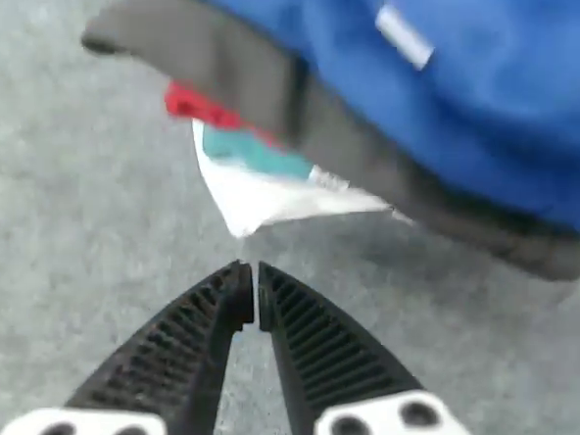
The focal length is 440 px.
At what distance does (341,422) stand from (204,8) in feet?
0.36

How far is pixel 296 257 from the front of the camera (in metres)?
0.19

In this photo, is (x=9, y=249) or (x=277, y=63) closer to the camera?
(x=277, y=63)

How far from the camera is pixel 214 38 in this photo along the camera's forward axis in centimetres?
12.3

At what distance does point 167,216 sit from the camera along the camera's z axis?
0.18 meters

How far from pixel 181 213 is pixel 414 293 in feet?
0.34

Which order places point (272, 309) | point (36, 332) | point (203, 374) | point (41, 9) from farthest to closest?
point (41, 9)
point (36, 332)
point (272, 309)
point (203, 374)

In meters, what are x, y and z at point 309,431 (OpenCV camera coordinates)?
(0.003, 0.039, 0.081)

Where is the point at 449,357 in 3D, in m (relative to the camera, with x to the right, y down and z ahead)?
(0.065, 0.057, 0.185)

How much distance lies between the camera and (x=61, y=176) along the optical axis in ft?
0.60

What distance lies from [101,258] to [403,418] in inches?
5.50

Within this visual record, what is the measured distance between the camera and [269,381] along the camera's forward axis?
17.5cm

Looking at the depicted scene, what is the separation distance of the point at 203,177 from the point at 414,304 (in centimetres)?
10.5

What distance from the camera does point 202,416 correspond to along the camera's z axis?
0.09m

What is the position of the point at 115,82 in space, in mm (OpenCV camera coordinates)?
(-78, -60, 196)

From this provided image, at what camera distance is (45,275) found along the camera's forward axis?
0.572 feet

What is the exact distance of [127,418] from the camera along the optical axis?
74 millimetres

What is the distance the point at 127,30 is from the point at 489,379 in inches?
7.24

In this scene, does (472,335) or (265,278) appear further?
(472,335)

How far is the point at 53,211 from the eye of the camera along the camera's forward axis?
7.09 inches

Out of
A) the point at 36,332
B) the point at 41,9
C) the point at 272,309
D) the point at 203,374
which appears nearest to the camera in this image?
the point at 203,374

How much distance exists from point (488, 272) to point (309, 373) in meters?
0.13

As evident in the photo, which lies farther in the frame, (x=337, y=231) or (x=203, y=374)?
(x=337, y=231)
